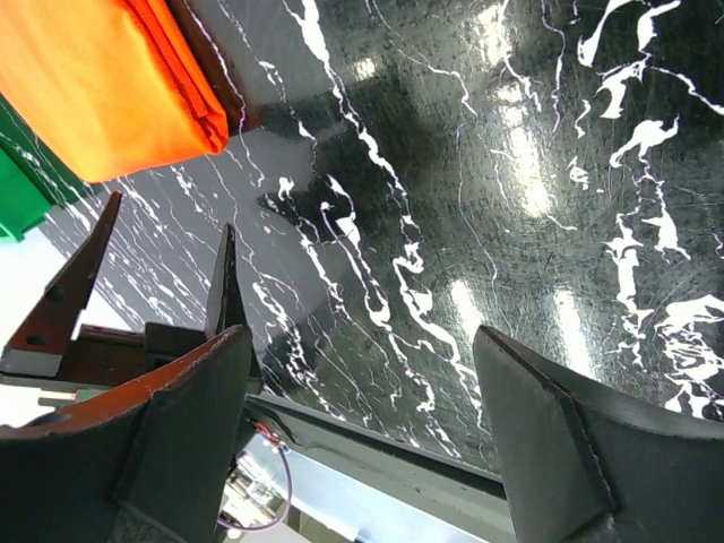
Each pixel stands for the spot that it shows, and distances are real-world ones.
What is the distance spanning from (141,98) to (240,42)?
2.88 inches

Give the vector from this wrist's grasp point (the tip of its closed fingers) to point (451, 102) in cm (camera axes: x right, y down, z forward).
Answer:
(3.6, -8.9, 2.6)

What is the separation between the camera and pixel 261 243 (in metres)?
0.34

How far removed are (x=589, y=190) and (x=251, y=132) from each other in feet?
0.60

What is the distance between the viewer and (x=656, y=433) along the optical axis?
0.06m

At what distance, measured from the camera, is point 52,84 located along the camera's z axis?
282mm

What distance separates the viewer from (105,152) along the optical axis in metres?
0.30

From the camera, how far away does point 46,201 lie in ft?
1.86

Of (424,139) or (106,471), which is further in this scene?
(424,139)

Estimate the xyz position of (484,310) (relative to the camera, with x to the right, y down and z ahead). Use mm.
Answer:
(66, 19, 246)

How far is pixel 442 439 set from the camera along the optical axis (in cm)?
38.7

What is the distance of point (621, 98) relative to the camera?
0.14 metres

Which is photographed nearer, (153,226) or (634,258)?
(634,258)

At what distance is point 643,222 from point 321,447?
53.6 cm

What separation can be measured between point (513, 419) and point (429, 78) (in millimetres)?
131

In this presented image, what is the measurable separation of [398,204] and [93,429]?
183 mm

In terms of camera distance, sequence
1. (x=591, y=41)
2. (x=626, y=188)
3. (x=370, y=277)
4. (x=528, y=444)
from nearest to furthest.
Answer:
(x=528, y=444)
(x=591, y=41)
(x=626, y=188)
(x=370, y=277)

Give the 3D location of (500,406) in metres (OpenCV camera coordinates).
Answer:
(0.037, 0.036, 0.121)

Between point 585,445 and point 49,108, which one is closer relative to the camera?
point 585,445

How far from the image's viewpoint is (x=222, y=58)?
0.23 m

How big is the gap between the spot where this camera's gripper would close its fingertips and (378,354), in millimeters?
205

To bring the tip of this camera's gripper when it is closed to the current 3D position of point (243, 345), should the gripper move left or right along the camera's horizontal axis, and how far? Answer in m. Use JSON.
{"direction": "left", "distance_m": 0.037}

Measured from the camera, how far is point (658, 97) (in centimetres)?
13.7

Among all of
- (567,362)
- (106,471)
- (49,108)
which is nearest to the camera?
(106,471)

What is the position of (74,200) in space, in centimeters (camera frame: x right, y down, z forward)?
(-34.4, -8.9, 51.5)

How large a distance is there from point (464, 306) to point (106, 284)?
64.1 cm

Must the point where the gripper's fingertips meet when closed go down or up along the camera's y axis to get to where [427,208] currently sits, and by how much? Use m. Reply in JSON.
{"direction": "up", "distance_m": 0.053}
